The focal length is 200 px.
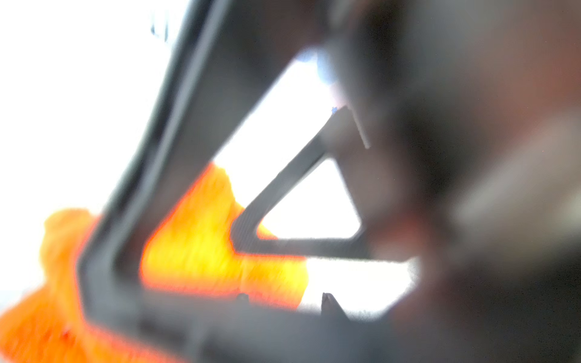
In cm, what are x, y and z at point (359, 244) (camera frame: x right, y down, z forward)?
(3.0, 2.3, 8.3)

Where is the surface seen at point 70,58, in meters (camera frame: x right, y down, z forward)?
(-0.225, -0.123, 0.212)

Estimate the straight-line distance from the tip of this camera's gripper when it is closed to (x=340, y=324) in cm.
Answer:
6.8

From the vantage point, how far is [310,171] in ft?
0.30

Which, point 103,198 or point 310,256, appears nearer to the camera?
point 310,256

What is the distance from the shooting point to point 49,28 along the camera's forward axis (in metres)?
0.22

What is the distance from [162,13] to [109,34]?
0.12 m

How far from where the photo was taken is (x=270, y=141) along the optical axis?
285 mm

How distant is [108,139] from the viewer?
0.18 m

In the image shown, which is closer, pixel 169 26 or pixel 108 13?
pixel 108 13

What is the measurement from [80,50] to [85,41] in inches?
0.82

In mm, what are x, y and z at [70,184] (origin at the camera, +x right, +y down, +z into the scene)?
(-156, -1, 147)

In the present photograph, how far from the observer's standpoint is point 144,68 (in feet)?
0.84

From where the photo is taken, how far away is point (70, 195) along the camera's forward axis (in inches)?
5.61

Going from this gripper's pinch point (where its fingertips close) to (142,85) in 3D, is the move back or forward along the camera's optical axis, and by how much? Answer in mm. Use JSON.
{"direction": "forward", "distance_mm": 141}

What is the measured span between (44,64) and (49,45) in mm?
34

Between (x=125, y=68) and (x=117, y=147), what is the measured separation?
0.406 ft

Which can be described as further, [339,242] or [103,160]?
[103,160]

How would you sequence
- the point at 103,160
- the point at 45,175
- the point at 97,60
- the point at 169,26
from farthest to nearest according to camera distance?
the point at 169,26
the point at 97,60
the point at 103,160
the point at 45,175

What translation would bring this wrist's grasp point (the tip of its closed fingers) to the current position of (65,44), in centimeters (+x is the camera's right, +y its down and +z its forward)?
(-23.9, -19.3, 12.5)

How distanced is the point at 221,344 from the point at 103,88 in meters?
0.28

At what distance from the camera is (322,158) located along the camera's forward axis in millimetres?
89

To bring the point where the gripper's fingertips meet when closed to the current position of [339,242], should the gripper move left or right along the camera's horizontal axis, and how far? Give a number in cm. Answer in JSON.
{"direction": "right", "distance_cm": 2.2}

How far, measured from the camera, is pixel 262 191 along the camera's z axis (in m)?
0.10

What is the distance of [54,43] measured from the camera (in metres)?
0.21

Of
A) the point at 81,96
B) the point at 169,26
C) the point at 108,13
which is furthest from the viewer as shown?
the point at 169,26

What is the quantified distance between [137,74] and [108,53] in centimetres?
4.1
